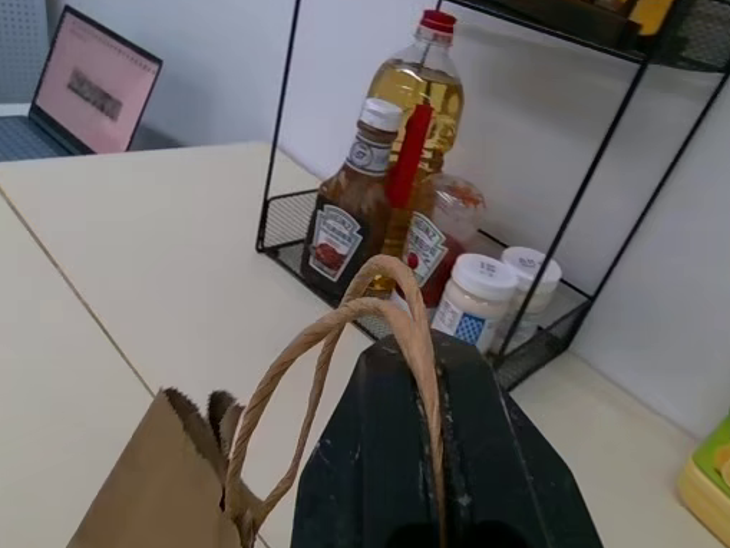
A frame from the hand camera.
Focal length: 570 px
Input: Verify: the spot at pixel [297, 301] has smaller depth from the camera than the spot at pixel [86, 52]. Return JSON.
Output: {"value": true}
Input: Is the separation between the spot at pixel [593, 291] and the camera under 1 m? Return JSON.
Output: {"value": true}
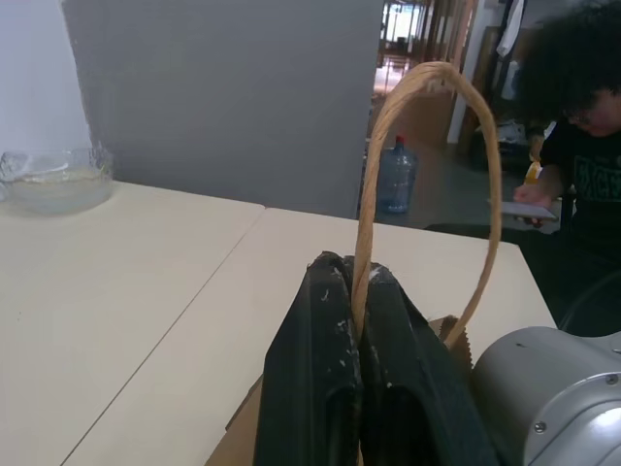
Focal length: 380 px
Input: Verify: the spot at pixel [94, 406] has smaller depth from the camera than the spot at pixel [589, 158]. Return JSON.
Output: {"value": true}
Input: Is the separation between the spot at pixel [123, 425] and the camera under 0.2 m? Return JSON.
Output: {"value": false}
